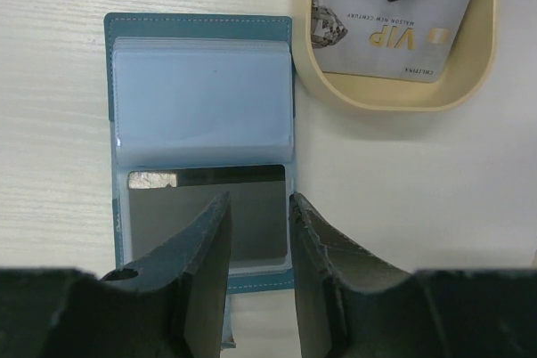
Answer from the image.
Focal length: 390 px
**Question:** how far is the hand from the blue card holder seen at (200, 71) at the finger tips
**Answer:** 3.6 in

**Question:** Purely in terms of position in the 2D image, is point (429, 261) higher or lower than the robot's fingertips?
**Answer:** lower

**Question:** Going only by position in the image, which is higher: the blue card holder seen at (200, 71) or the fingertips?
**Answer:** the blue card holder seen at (200, 71)

